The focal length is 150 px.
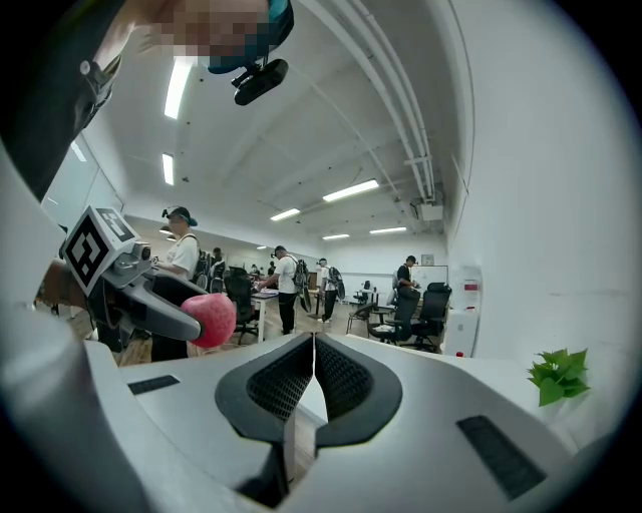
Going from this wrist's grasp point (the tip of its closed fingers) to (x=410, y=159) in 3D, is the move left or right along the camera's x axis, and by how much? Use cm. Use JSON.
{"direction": "right", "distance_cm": 124.2}

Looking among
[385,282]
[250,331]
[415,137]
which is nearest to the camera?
[415,137]

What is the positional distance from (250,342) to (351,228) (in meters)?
4.838

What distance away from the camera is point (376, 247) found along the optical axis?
212.79 inches

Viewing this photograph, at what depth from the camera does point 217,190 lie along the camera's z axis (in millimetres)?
4108

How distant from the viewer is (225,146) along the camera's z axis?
2.568 m

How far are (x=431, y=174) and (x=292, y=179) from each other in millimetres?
3147

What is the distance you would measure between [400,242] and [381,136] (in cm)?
382.3

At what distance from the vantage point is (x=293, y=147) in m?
2.712

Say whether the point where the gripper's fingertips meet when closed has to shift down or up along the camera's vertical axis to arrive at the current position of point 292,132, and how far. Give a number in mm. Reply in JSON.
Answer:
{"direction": "up", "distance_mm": 2393}

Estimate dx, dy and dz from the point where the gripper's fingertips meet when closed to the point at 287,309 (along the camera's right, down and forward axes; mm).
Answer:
(-551, 866, 2456)

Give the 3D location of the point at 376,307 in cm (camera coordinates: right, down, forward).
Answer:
(118.3, 103.1, 292.3)

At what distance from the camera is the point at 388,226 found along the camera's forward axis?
5.110m

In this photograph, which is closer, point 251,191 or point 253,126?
point 253,126

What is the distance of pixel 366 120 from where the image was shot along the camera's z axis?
76.04 inches

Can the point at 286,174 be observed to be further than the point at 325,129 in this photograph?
Yes

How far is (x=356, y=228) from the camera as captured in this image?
5523 millimetres

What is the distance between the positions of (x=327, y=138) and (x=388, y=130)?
3.675ft

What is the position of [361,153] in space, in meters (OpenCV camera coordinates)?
(0.859, -2.092, 2.659)

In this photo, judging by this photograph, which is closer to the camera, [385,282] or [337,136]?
[337,136]

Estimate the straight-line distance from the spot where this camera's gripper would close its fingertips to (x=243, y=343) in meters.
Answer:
2.453

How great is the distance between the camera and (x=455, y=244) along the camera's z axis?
250.0 cm

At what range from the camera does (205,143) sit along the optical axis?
238.4 centimetres

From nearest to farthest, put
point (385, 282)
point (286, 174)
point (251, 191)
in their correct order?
point (286, 174) < point (251, 191) < point (385, 282)

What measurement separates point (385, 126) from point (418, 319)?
3.255m

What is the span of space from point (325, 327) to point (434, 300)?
232.3 centimetres

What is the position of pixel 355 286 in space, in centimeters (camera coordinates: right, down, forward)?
(141.2, 112.6, 571.8)
